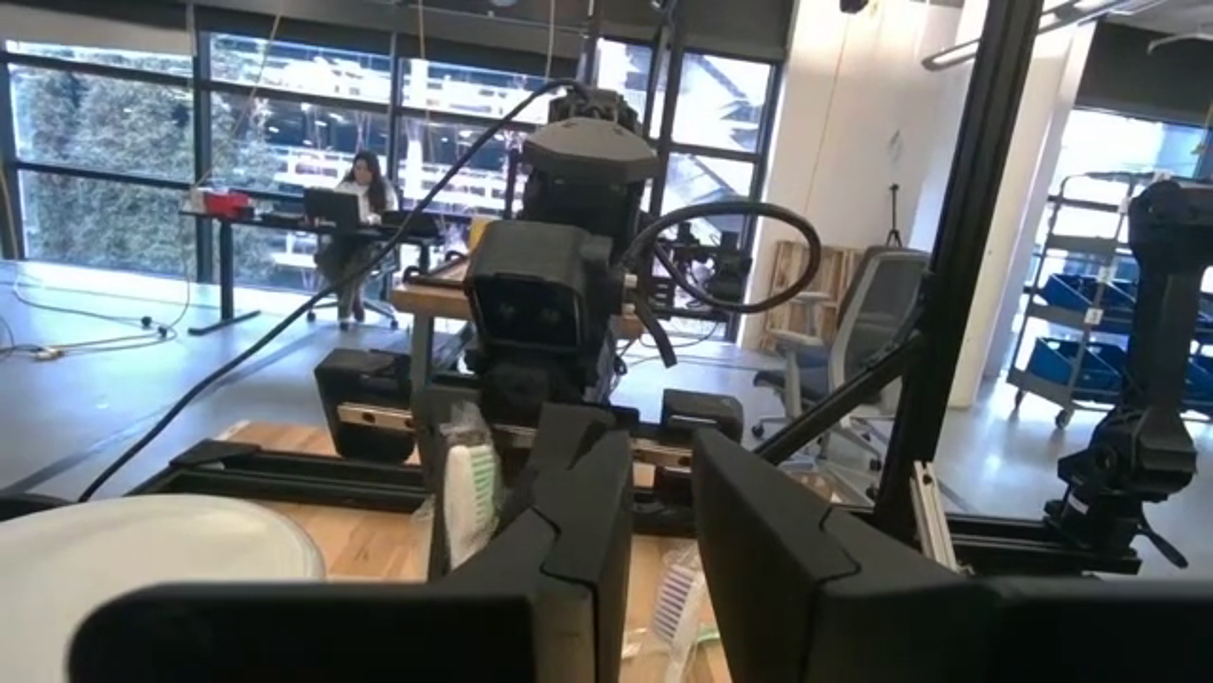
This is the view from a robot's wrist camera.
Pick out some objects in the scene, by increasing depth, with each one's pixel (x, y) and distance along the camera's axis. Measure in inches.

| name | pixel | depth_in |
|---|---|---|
| white plate | [57, 566] | 6.2 |
| gray office chair | [876, 304] | 88.4 |
| metal shelf cart | [1081, 374] | 138.2 |
| blue plastic bin | [1098, 378] | 138.3 |
| blue plastic bin | [1077, 293] | 140.8 |
| black laptop | [342, 209] | 143.3 |
| black desk | [376, 234] | 143.5 |
| red box | [226, 205] | 148.1 |

